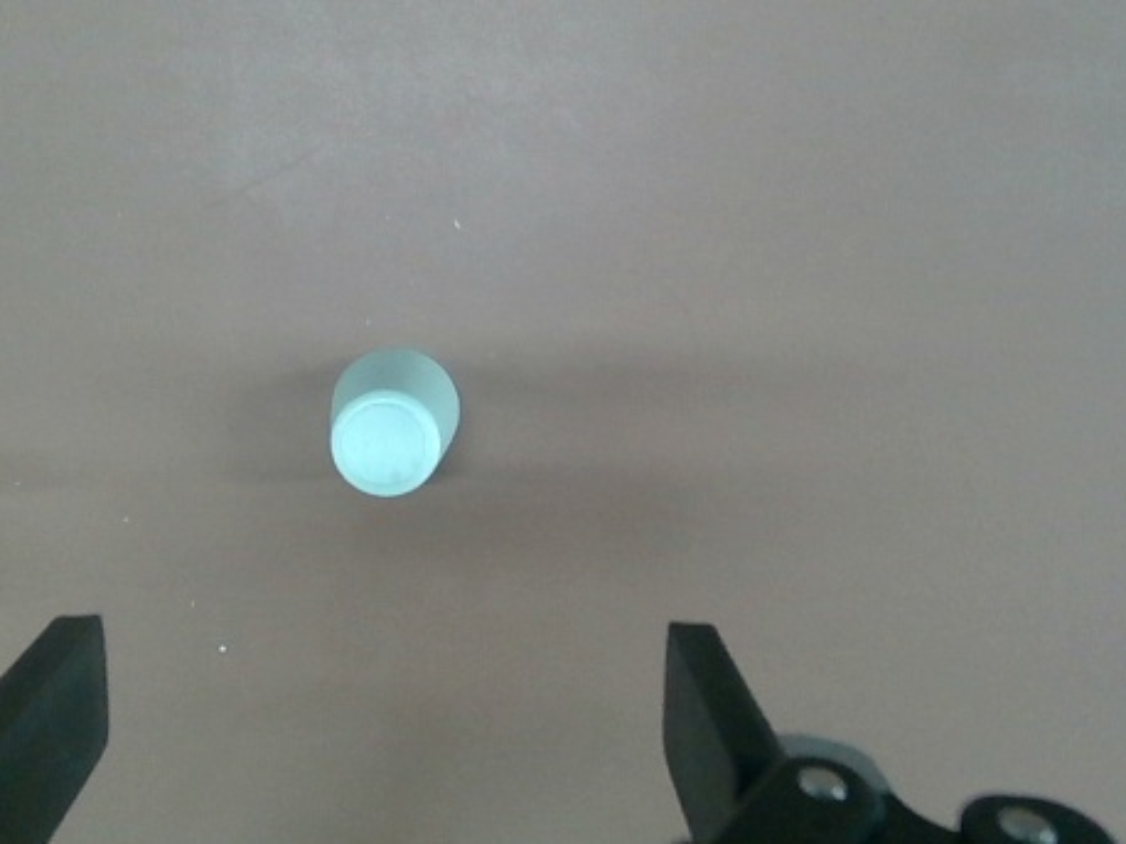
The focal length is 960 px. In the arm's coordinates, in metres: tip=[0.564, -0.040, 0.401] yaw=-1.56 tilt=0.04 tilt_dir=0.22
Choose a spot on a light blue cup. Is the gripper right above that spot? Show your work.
Light blue cup: pixel (394, 399)
Going straight down, the gripper lands at: (440, 347)
Error right in the image ≈ -0.021 m
Error up in the image ≈ -0.016 m
Image right, in the arm's axes = (cos(yaw), sin(yaw)) = (cos(-1.56), sin(-1.56)) = (0.011, -1.000)
Image up, in the arm's axes = (-sin(yaw), cos(yaw)) = (1.000, 0.011)
Move = error right * image right + error up * image up = -0.021 * (0.011, -1.000) + (-0.016) * (1.000, 0.011) = (-0.016, 0.021) m
Target = tip + move = (0.564, -0.040) + (-0.016, 0.021) = (0.548, -0.019) m
Distance to move = sqrt((-0.016)^2 + 0.021^2) = 0.026 m
Lined up (within 0.02 m)? 0.026 >= 0.02, so no
